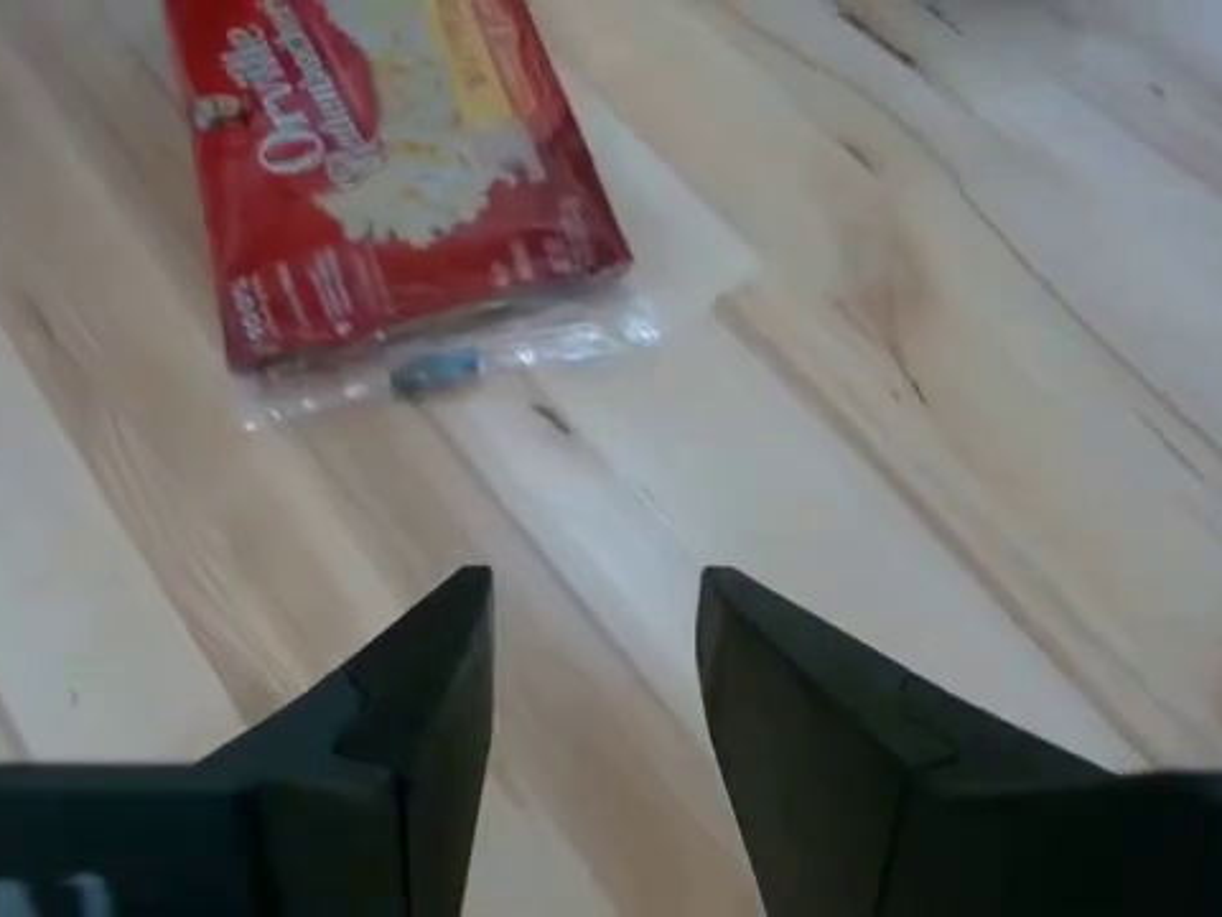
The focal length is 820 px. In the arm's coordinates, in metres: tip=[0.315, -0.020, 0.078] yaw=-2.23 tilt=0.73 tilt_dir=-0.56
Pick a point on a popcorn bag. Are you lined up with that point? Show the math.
Popcorn bag: at (400, 187)
Spot straight below the gripper: (602, 676)
Gap right in the image ≈ -0.049 m
Gap up in the image ≈ 0.122 m
Image right, in the arm's axes = (cos(yaw), sin(yaw)) = (cos(-2.23), sin(-2.23)) = (-0.612, -0.790)
Image up, in the arm's axes = (-sin(yaw), cos(yaw)) = (0.790, -0.612)
Move = gap right × image right + gap up × image up = -0.049 × (-0.612, -0.790) + 0.122 × (0.790, -0.612) = (0.126, -0.036) m
New position = tip + move = (0.315, -0.020) + (0.126, -0.036) = (0.441, -0.056) m
Distance to move = √(0.126² + (-0.036)²) = 0.131 m
Lined up (within 0.02 m)? 0.131 ≥ 0.02, so no
